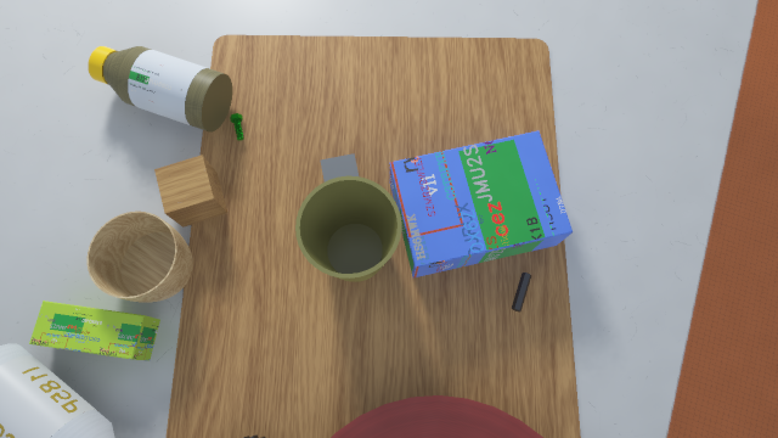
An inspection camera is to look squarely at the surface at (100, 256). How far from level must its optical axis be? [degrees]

2 deg

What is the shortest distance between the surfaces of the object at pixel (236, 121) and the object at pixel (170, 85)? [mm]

5 mm

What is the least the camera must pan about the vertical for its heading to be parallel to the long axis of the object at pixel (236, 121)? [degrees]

15 deg

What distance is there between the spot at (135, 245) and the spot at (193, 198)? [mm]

72 mm

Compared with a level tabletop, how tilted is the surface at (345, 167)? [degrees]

0 deg

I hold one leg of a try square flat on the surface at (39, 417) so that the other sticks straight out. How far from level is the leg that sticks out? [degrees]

63 deg

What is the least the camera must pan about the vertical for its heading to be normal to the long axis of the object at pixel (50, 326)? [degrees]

8 deg

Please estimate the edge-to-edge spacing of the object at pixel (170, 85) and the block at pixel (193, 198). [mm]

29 mm

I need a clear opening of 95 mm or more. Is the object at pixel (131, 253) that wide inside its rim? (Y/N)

N

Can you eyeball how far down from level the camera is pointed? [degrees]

74 deg

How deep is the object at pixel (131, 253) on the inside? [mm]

43 mm

